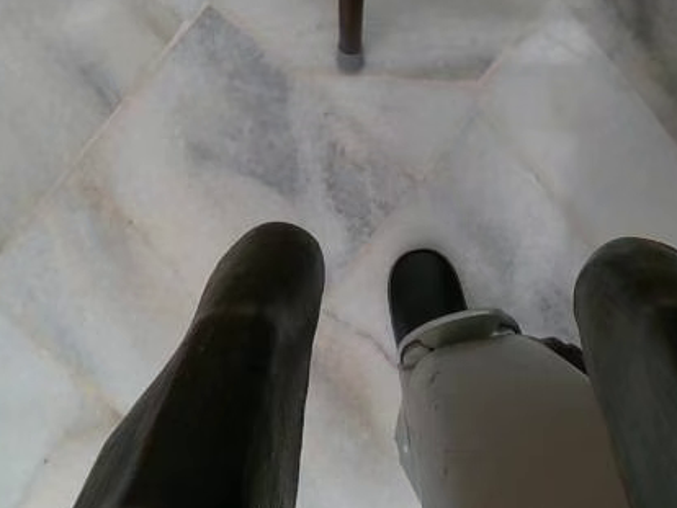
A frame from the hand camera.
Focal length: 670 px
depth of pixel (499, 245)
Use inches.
about 23.7 in
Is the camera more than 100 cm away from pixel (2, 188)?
no
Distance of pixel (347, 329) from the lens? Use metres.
about 0.618 m
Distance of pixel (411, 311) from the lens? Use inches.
about 22.6 in
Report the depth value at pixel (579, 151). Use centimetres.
about 59.1 cm
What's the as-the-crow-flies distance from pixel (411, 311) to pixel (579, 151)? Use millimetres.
about 217 mm
